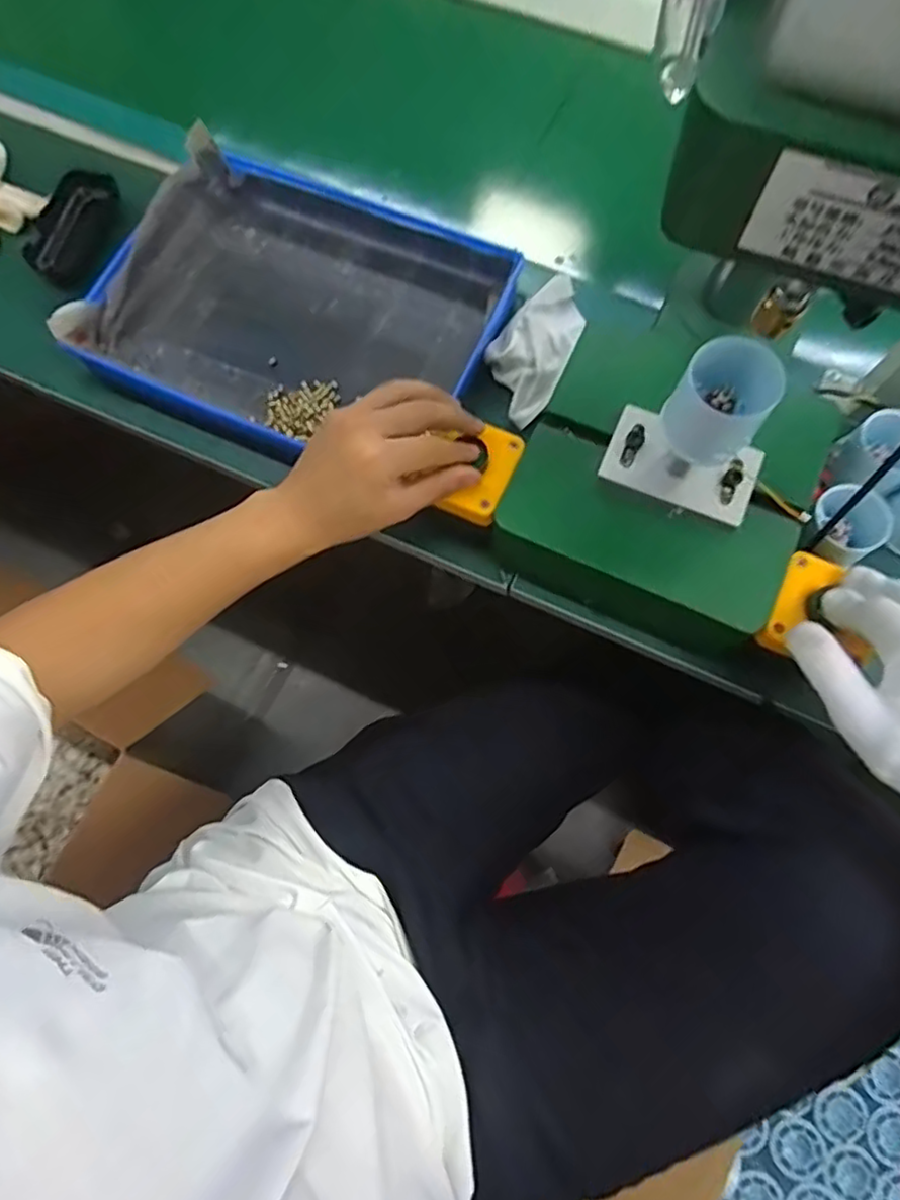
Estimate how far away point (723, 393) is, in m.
0.35
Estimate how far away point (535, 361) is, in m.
0.54
